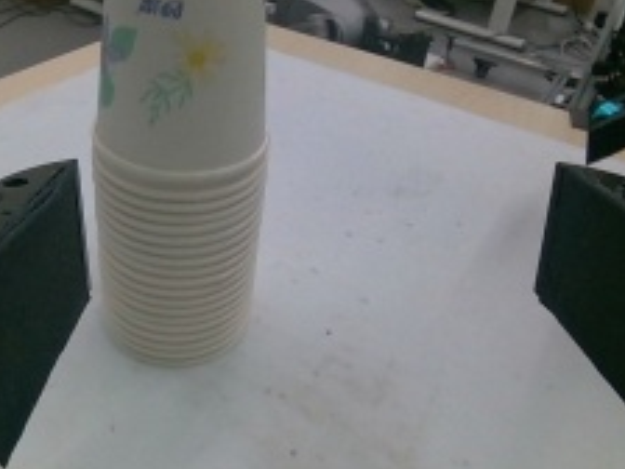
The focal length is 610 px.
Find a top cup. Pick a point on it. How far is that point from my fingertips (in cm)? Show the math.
Where the fingertips would meet: at (311, 229), depth: about 11.4 cm
Top cup: at (179, 121), depth: about 21.1 cm
Ahead = object depth - fingertip depth = 21.1 - 11.4 = 9.7 cm
Right of the fingertips: about -3.7 cm
Down from the fingertips: about -3.1 cm
Total distance = sqrt(ahead^2 + right^2 + down^2) = sqrt(9.7^2 + (-3.7)^2 + (-3.1)^2) = 10.8 cm
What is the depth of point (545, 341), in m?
0.31
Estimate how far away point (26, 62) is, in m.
2.00
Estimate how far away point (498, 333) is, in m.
0.31
